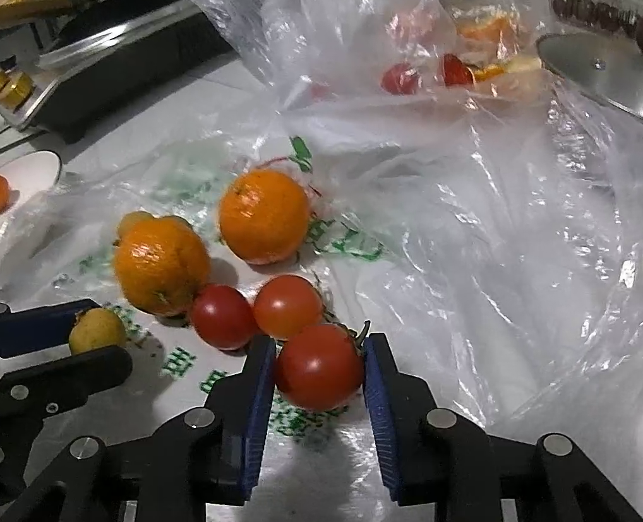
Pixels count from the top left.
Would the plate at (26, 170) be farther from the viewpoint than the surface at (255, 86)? no
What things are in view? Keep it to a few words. Tomatoes, orange citrus fruits, small yellowish fruits, plastic bags, gripper jaws, a plate, a lid
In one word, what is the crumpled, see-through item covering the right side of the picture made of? Plastic
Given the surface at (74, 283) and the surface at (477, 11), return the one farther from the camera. The surface at (477, 11).
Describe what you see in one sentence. Two black gripper jaws are positioned around a red tomato, with more tomatoes, orange citrus fruits and small yellowish-brown fruits lying on a crumpled clear plastic bag with green printing.
